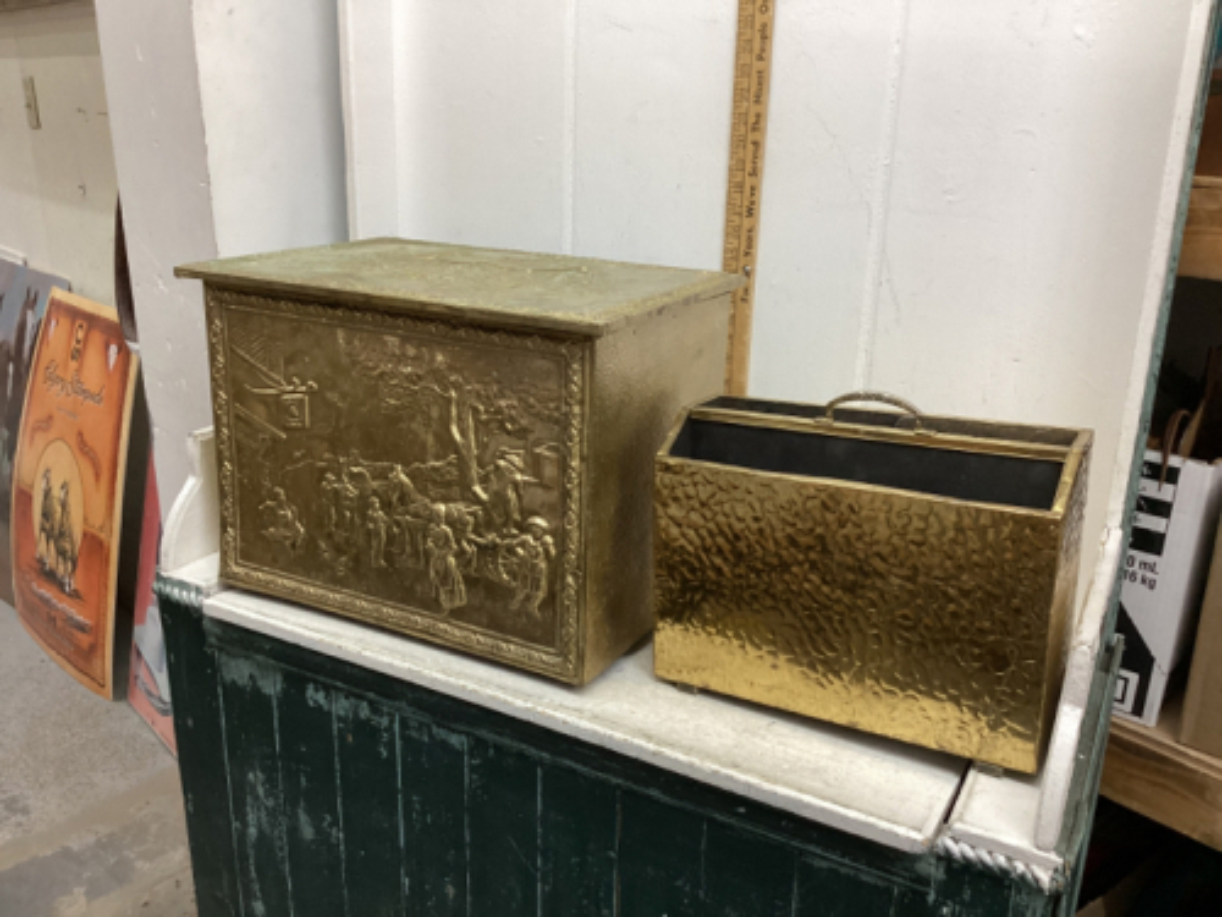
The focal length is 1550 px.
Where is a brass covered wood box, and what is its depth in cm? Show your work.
Location: (453, 436)
Opposite edges: (213, 407), (648, 460)
Span in the image = √((648 - 213)² + (460 - 407)²) = 438 px
True span ≈ 39.0 cm
Depth = focal length × true span / span in the image = 1550 × 39.0 / 438 = 138.0 cm
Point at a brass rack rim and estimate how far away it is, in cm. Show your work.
Location: (878, 487)
Opposite edges: (658, 458), (1064, 512)
Span in the image = √((1064 - 658)² + (512 - 458)²) = 410 px
True span ≈ 30.8 cm
Depth = focal length × true span / span in the image = 1550 × 30.8 / 410 = 116.4 cm
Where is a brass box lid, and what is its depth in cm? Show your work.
Location: (472, 282)
Opposite edges: (179, 267), (736, 287)
Span in the image = √((736 - 179)² + (287 - 267)²) = 557 px
True span ≈ 50.1 cm
Depth = focal length × true span / span in the image = 1550 × 50.1 / 557 = 139.4 cm
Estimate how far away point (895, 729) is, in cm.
126.3
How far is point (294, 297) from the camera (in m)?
1.41
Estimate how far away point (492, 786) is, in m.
1.40
